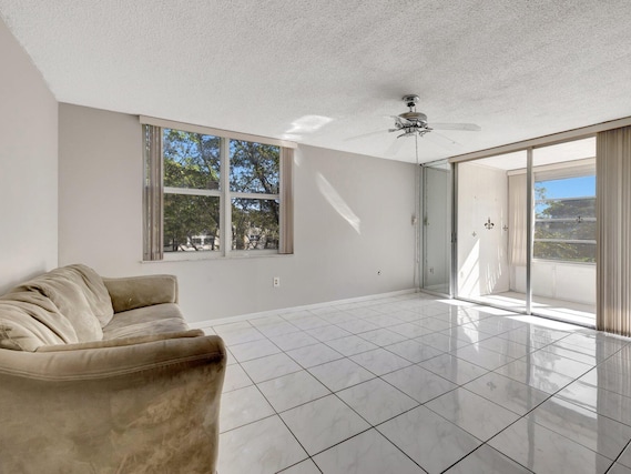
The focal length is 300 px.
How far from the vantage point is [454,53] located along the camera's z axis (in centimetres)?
206

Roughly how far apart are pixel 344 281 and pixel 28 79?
4007mm

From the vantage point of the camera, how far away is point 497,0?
158 cm

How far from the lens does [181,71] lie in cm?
243

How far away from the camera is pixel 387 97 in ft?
9.04

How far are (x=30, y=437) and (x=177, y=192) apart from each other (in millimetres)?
2934

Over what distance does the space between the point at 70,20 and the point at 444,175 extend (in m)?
5.13

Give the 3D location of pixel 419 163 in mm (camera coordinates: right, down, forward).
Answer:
(1973, -1378, 5548)

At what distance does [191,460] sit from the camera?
45.9 inches

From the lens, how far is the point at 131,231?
3.38m

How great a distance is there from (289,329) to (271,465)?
207 centimetres

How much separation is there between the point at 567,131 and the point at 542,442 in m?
3.61

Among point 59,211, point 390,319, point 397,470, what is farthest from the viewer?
point 390,319

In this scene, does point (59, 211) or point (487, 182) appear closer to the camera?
point (59, 211)

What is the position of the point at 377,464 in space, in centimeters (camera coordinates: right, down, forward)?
(32, 115, 150)

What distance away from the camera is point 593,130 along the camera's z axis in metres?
3.30

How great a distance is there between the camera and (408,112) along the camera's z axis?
2.77 metres

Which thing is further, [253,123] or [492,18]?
[253,123]

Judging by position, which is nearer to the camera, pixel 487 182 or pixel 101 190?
pixel 101 190

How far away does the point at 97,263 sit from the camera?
323cm

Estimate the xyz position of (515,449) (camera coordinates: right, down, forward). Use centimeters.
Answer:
(108, 114, 156)

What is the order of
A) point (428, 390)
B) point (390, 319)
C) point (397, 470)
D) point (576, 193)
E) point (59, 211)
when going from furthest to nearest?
point (576, 193) → point (390, 319) → point (59, 211) → point (428, 390) → point (397, 470)

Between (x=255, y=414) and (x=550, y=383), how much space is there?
2.21 metres
